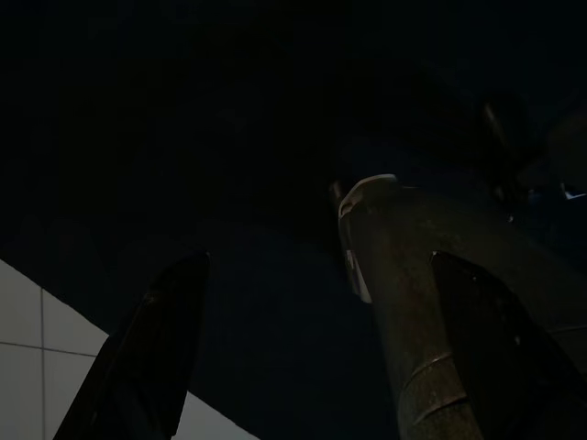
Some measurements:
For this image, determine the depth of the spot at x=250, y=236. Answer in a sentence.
The spot at x=250, y=236 sits 0.611 meters from the camera.
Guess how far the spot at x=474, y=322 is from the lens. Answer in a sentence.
By my estimate, the spot at x=474, y=322 is 0.085 meters from the camera.
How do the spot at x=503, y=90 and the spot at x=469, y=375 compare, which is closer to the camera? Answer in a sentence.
Comparing the spot at x=503, y=90 with the spot at x=469, y=375, the nearer to the camera is the spot at x=469, y=375.
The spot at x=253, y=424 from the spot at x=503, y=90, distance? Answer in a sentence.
A straight line from the spot at x=253, y=424 to the spot at x=503, y=90 would be 0.705 meters long.
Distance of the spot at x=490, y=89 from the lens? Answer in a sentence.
Seen from the camera, the spot at x=490, y=89 lies at a depth of 0.587 meters.
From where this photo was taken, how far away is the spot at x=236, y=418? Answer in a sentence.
The camera sees the spot at x=236, y=418 at a depth of 0.665 meters.
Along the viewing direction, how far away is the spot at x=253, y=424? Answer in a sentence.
The estimated depth of the spot at x=253, y=424 from the camera is 0.666 meters.
